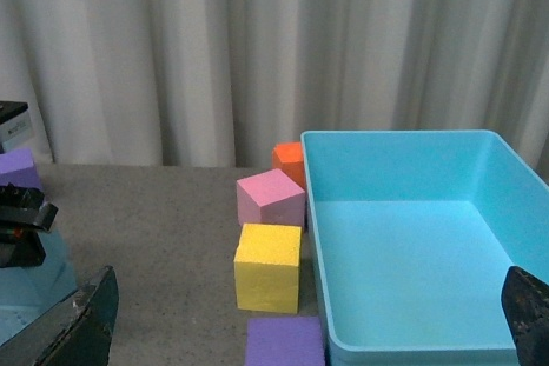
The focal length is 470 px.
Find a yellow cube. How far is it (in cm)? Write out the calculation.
Position in the image: (268, 255)
Edge pixels: (265, 310), (269, 224)
Apparent size = √((269 - 265)² + (310 - 224)²) = 86 px
Physical size ≈ 8.3 cm
Distance = focal length × physical size / apparent size = 470 × 8.3 / 86 = 45.4 cm
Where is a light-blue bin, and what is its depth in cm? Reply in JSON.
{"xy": [424, 215], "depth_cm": 59.8}
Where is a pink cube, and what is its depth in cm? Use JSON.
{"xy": [270, 198], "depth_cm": 52.4}
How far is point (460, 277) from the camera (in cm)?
49.9
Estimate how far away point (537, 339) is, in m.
0.088
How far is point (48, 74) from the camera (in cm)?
67.3
